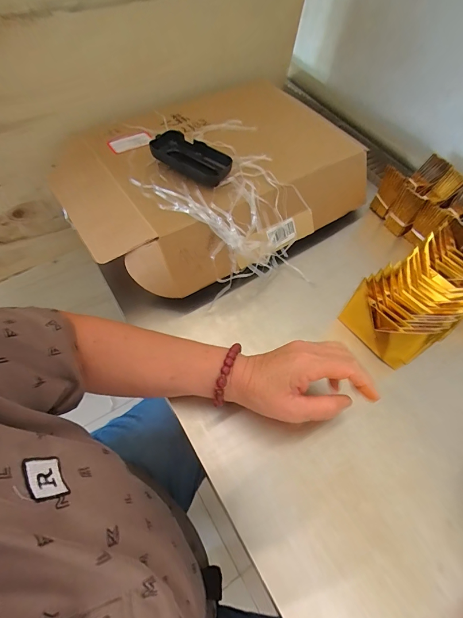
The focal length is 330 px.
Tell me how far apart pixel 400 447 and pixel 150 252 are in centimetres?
36.4

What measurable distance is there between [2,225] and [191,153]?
0.367 meters

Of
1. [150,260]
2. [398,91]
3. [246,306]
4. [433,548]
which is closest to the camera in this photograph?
[433,548]

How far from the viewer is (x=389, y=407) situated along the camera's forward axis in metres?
0.387

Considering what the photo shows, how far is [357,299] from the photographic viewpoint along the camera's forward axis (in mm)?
417

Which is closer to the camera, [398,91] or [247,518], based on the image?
[247,518]

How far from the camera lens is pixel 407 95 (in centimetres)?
57.7

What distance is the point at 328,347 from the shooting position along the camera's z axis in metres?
0.344

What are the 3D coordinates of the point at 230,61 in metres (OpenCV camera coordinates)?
(-0.003, -0.476, 0.644)

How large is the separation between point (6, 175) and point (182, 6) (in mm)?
363

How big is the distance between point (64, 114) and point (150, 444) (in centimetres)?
50.6

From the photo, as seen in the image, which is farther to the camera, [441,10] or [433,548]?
[441,10]

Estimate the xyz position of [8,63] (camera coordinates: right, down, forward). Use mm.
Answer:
(-273, -301, 409)

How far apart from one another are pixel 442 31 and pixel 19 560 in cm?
78.3

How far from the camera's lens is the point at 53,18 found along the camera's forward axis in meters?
0.417

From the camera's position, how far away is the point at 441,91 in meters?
0.545

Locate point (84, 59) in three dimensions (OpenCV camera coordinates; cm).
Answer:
(-20.3, -34.5, 46.3)

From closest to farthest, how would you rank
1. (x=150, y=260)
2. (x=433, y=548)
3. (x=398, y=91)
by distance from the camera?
1. (x=433, y=548)
2. (x=150, y=260)
3. (x=398, y=91)

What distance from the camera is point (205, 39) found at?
576 millimetres

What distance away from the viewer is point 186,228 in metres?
0.404

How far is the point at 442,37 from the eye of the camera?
51.8cm

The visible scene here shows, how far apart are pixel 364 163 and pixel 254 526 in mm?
501

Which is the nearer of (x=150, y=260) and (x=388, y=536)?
(x=388, y=536)
